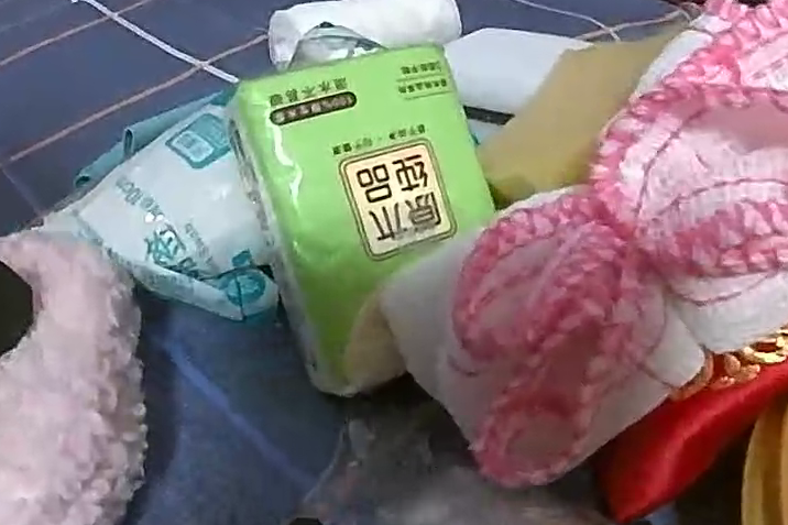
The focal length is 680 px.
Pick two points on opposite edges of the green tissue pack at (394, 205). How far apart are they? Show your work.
Physical size ≈ 4.9 cm
Endpoints: (268, 247), (483, 177)
Size in pixels = √((483 − 268)² + (247 − 177)²) = 226 px
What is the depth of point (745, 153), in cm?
9.3
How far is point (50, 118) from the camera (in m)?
0.21
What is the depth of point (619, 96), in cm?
14.4
